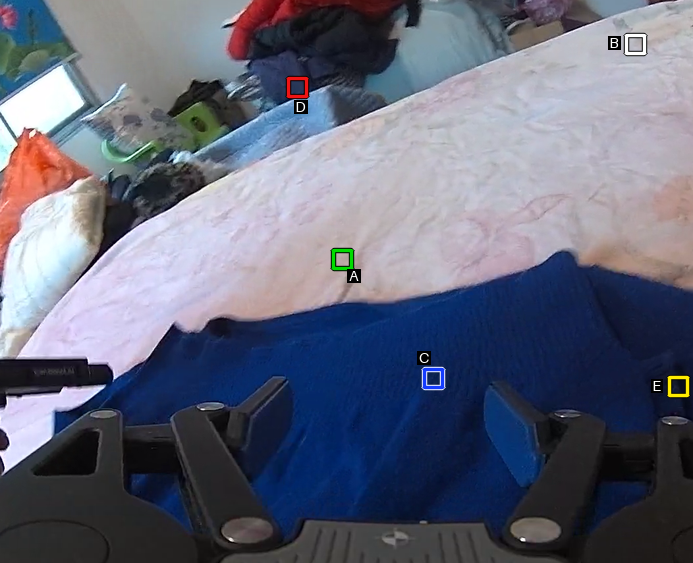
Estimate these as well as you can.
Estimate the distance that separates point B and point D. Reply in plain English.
approx 142.2cm
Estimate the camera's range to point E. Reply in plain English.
Close to 14.0cm.
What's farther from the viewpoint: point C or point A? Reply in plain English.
Looks like point A.
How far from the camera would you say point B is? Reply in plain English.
37.8cm.
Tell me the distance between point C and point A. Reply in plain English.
It comes to 17.9cm.
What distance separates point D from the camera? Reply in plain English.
Looks like 164.7cm.
